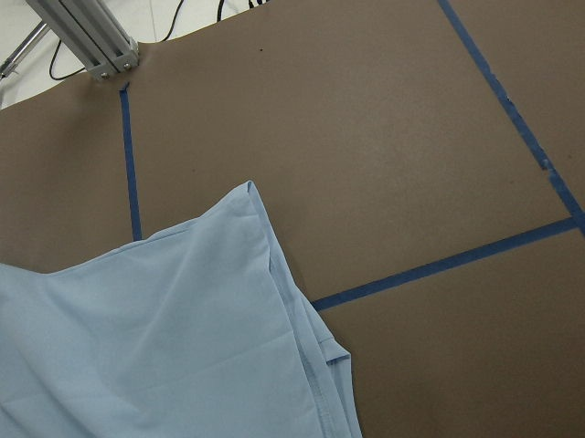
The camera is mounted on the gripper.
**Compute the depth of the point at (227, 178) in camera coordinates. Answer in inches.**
17.8 inches.

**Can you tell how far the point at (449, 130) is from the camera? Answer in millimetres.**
I'd estimate 413 millimetres.

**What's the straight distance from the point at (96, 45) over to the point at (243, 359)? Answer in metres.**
0.413 metres or so.

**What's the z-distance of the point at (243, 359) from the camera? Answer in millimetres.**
It's 369 millimetres away.

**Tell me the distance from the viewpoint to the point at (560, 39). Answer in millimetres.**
I'd estimate 426 millimetres.

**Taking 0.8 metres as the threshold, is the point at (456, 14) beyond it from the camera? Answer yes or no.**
No.

